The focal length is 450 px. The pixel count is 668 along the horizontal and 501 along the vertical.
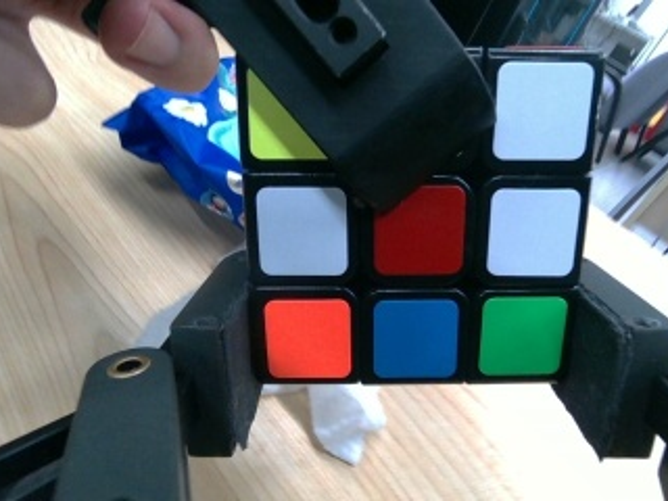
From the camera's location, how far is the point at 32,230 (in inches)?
8.32

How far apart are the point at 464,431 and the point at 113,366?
176mm

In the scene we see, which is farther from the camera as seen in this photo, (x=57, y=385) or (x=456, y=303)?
(x=57, y=385)

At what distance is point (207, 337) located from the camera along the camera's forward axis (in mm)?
69

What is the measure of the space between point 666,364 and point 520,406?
0.572 feet

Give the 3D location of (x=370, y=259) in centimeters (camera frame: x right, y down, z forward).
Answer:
(0.7, 0.2, 7.9)

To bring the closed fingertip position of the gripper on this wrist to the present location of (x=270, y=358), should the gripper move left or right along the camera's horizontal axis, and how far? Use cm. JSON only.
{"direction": "left", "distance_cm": 2.8}

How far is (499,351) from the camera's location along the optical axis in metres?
0.081

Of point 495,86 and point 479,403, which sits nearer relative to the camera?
point 495,86

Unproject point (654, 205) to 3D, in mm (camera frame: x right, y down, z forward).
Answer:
(1006, -141, 1350)

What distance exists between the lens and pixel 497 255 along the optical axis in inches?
3.03

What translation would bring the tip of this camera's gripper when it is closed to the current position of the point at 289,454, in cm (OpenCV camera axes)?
(-3.3, 6.8, 5.9)

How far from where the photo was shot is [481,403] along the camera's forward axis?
217 mm

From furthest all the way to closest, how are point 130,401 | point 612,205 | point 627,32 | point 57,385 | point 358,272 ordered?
1. point 627,32
2. point 612,205
3. point 57,385
4. point 358,272
5. point 130,401

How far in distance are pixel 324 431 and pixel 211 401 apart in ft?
0.398

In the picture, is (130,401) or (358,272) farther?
(358,272)

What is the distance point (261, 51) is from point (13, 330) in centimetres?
15.9

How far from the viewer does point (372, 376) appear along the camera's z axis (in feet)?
0.274

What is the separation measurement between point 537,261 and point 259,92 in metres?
0.054

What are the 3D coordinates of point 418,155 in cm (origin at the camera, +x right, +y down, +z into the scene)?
(1.5, -1.7, 8.0)

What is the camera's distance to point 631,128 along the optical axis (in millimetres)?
3192

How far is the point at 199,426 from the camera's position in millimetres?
72

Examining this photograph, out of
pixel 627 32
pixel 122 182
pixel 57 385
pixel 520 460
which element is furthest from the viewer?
pixel 627 32

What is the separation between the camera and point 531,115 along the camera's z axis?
70 millimetres

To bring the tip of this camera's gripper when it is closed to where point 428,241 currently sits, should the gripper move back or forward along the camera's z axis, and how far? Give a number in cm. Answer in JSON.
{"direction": "back", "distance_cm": 3.4}

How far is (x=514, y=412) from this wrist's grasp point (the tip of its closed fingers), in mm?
148

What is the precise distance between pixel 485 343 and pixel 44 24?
0.426 meters
